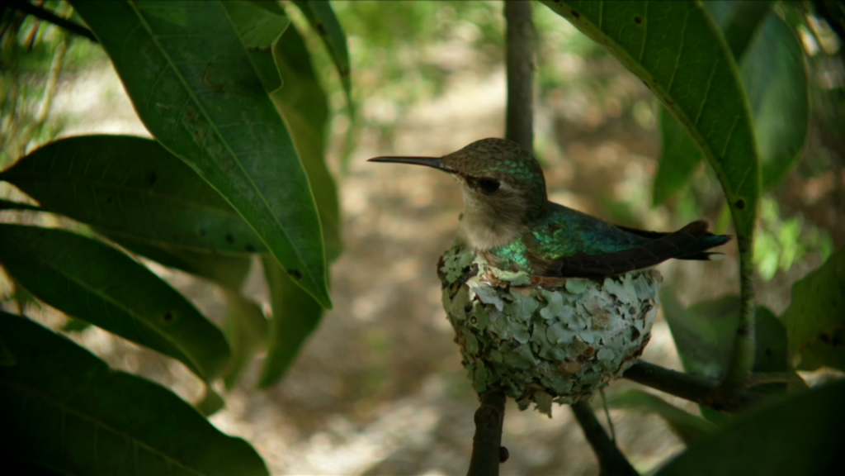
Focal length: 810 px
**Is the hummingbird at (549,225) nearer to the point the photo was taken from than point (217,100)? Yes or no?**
No

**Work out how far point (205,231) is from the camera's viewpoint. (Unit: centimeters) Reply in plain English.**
Point (205,231) sits 17.7 cm from the camera.

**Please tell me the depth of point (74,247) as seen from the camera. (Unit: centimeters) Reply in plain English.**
Point (74,247) appears at a camera distance of 16.6 cm.

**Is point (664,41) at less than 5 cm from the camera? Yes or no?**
No

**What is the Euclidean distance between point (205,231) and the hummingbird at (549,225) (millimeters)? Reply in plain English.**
A straight line from point (205,231) to the hummingbird at (549,225) would be 75 mm long.

